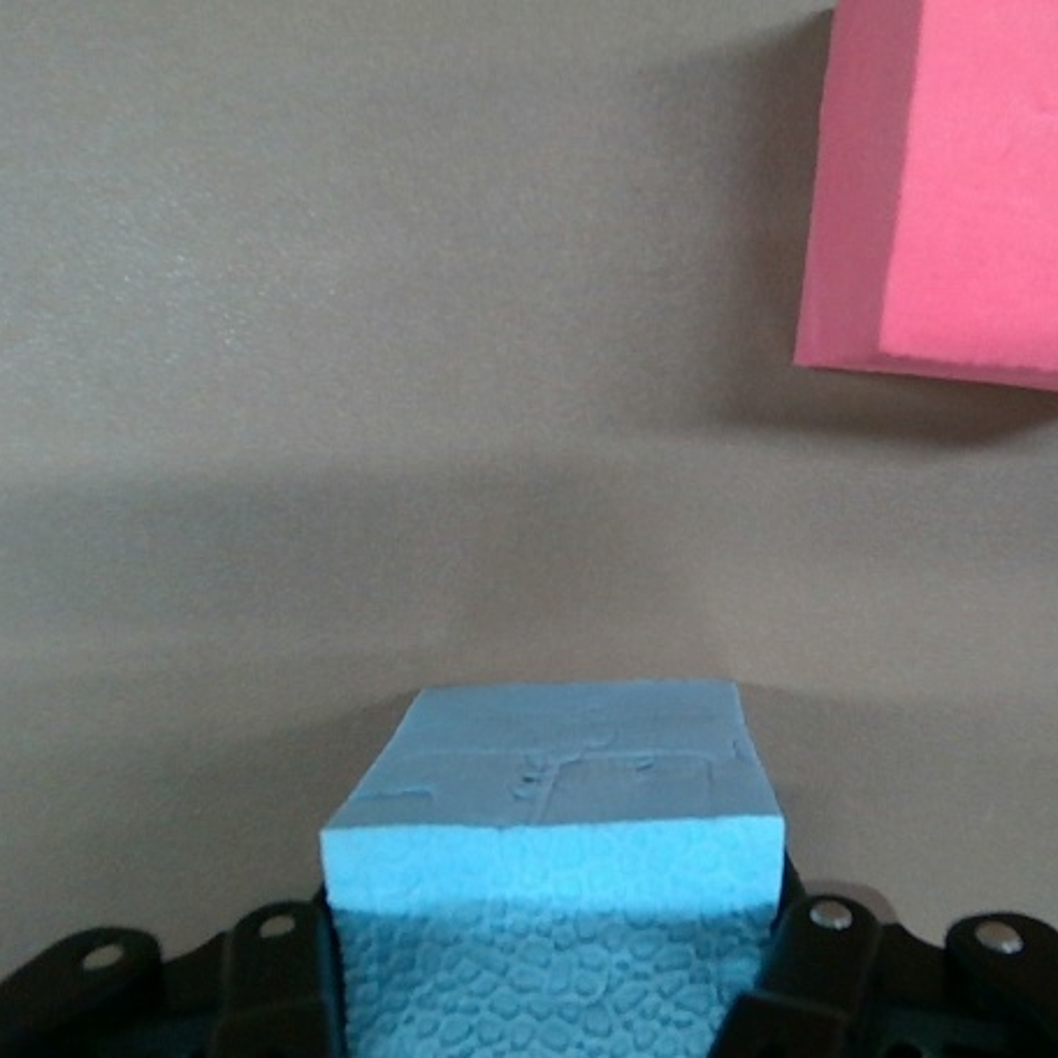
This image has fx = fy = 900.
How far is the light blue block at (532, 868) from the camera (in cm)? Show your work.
True span ≈ 5.7 cm
Opposite edges: (325, 868), (780, 868)
Span in the image = 780 - 325 = 455 px
Depth = focal length × true span / span in the image = 900 × 5.7 / 455 = 11.3 cm
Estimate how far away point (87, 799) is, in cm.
17.5
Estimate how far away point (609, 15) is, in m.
0.15
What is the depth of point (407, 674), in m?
0.17
